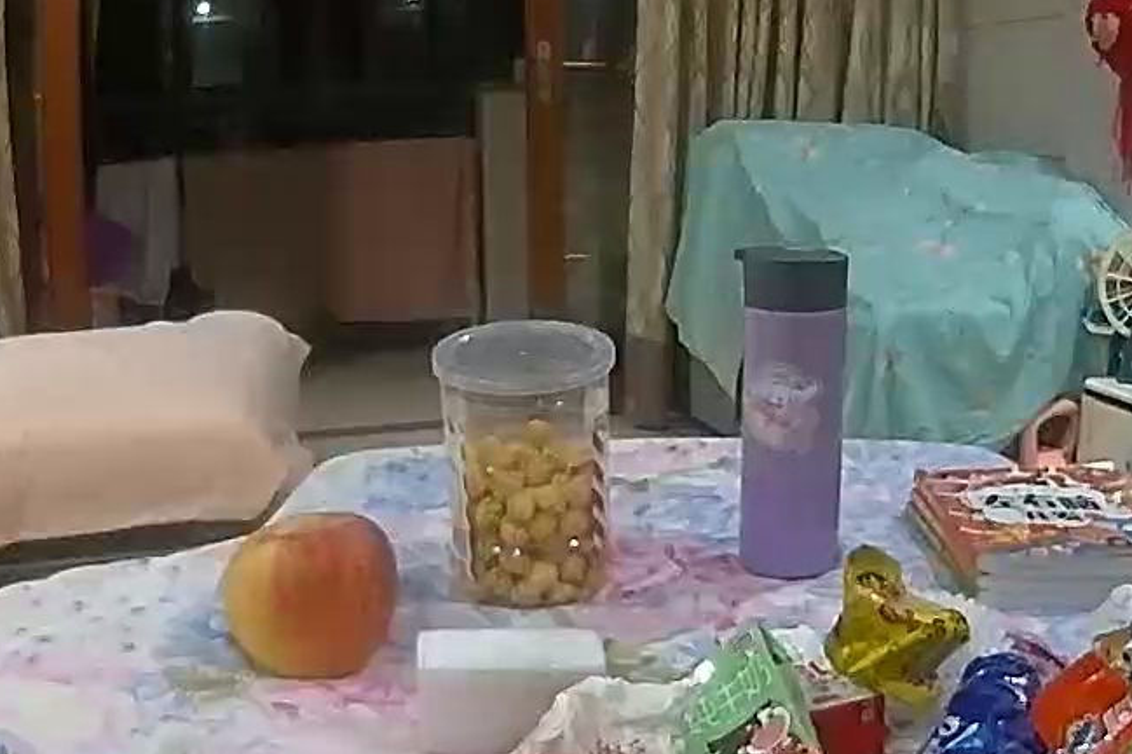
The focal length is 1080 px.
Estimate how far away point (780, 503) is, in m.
0.642
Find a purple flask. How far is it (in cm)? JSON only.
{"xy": [787, 409], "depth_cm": 62.3}
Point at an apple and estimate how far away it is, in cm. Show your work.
Position in the image: (306, 587)
Edge pixels: (310, 514), (310, 681)
Apparent span = 681 - 514 = 167 px
Actual span ~ 8.3 cm
Distance = focal length * actual span / apparent span = 1080 * 8.3 / 167 = 53.7 cm
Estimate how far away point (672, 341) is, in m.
2.885
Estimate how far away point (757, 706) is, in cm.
39.8
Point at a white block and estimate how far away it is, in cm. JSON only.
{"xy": [510, 685], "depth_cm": 43.7}
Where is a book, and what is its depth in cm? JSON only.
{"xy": [1045, 524], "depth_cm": 64.8}
